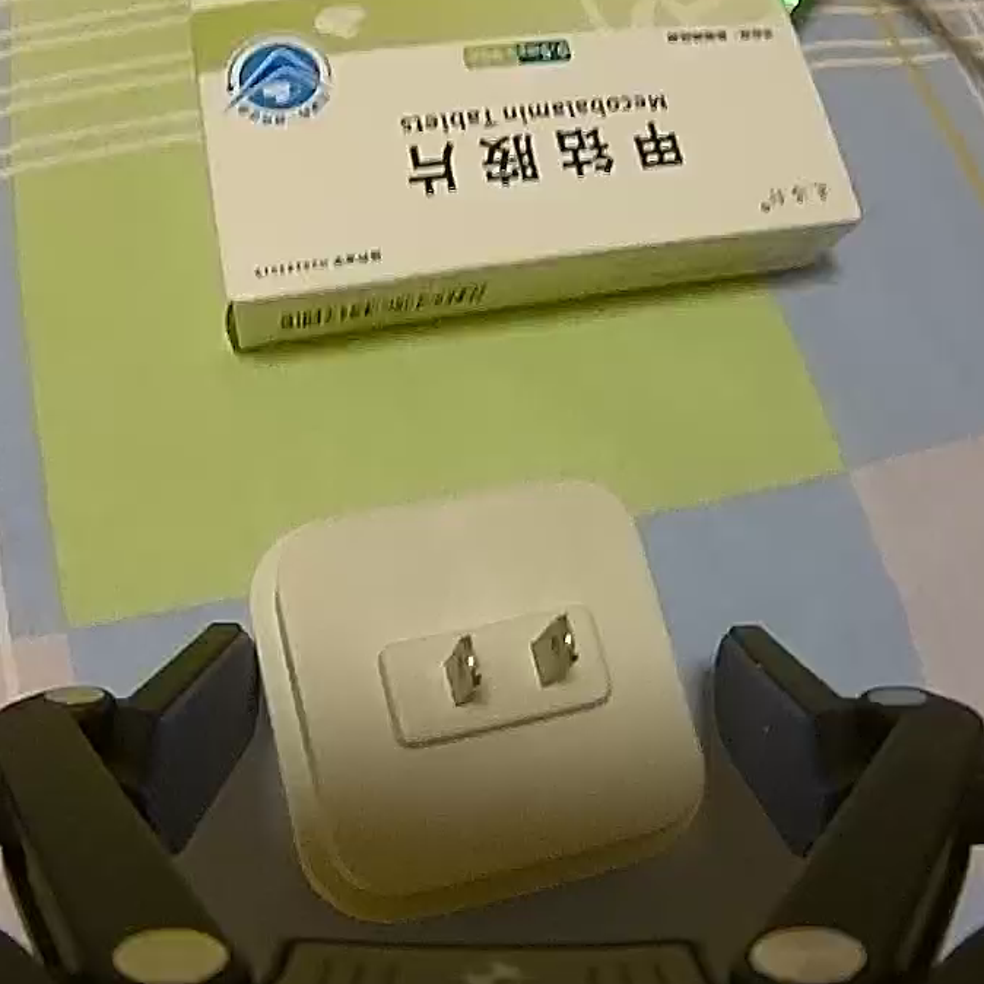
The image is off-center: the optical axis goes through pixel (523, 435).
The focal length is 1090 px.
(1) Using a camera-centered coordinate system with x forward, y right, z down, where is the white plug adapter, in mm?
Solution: (139, -2, 43)
